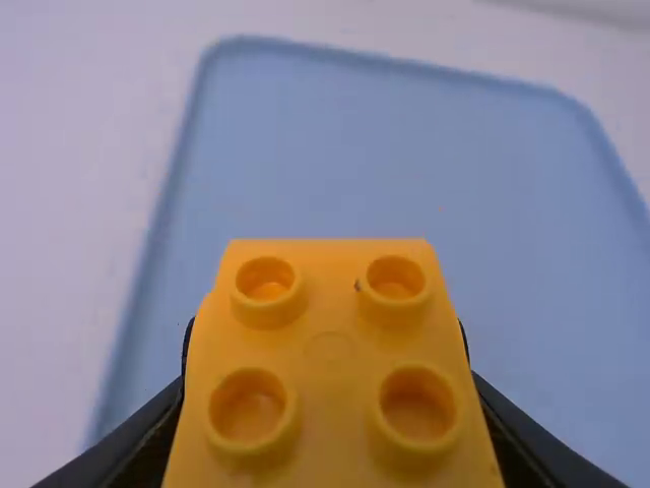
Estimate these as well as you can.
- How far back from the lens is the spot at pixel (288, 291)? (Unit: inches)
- about 2.7 inches
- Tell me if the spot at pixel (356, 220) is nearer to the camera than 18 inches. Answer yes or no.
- yes
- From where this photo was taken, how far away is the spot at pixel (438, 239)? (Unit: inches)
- about 8.3 inches
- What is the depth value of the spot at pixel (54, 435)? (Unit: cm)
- about 13.9 centimetres
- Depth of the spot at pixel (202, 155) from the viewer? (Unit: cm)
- about 21.4 centimetres
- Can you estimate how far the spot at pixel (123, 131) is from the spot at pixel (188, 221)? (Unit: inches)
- about 2.8 inches
